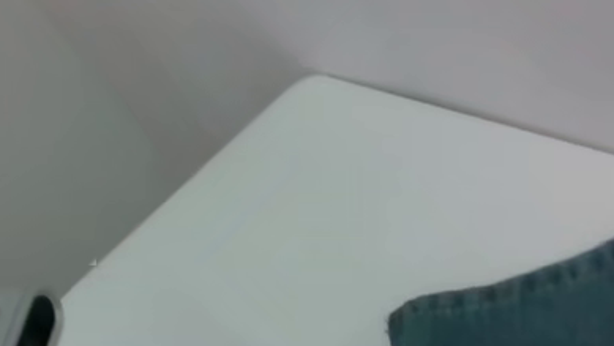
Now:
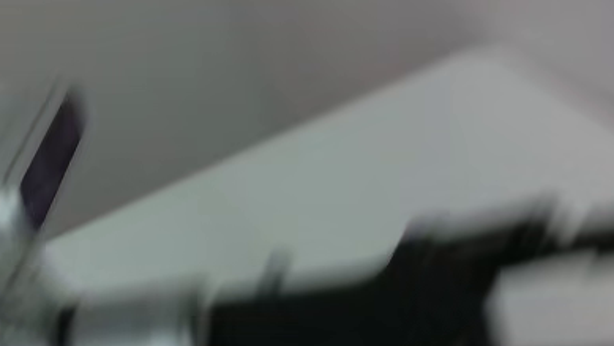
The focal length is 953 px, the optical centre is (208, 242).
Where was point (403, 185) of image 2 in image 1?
[268, 220]
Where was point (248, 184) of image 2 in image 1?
[155, 257]
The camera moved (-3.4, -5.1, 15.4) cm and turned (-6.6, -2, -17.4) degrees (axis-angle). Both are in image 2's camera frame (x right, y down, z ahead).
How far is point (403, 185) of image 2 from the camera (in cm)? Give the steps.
Match in image 1: (268, 220)
Lens distortion: small
Corrected for the turn = (268, 220) rotated by (6.6, 2, 17.4) degrees = (322, 135)
Shift in x = 322 - 403 = -81 px
Pixels from centre = 322 - 208 = 114 px
Depth = (focal length * move right - pixels from centre * move ahead) / shift = (953 * (-3.4) - 114 * 15.4) / (-81) = (-3240.2 - 1755.6) / (-81) = -4995.8 / (-81) = 61.7 cm
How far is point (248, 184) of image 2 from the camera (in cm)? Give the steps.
Match in image 1: (155, 257)
Lens distortion: small
Corrected for the turn = (155, 257) rotated by (6.6, 2, 17.4) degrees = (202, 137)
Shift in y = 137 - 184 = -47 px
Pixels from centre = 137 - 242 = -105 px
Depth = (focal length * move down - pixels from centre * move ahead) / shift = (953 * (-5.1) - (-105) * 15.4) / (-47) = (-4860.3 - (-1617)) / (-47) = -3243.3 / (-47) = 69.0 cm
